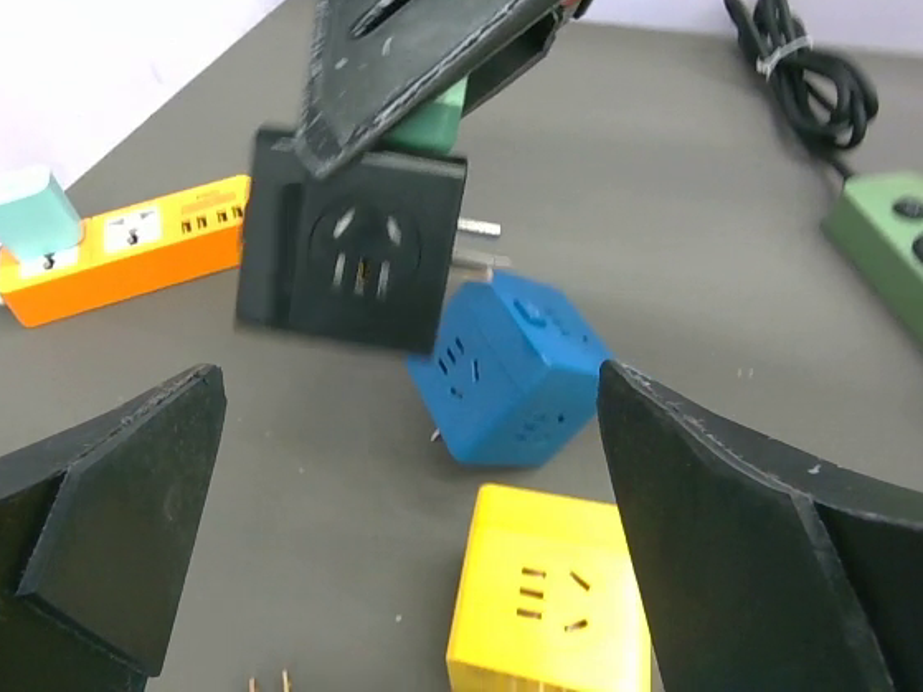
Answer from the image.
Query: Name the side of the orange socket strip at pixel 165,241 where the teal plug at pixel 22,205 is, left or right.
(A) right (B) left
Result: B
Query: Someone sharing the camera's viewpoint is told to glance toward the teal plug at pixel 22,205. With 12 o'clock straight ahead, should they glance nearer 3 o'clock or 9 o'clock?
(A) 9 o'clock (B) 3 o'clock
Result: A
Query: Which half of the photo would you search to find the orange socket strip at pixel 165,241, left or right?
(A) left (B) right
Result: A
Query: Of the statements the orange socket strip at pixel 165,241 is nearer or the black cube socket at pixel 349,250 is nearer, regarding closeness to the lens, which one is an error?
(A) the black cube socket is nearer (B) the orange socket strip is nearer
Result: B
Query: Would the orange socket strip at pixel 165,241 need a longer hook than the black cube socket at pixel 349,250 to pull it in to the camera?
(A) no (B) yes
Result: B
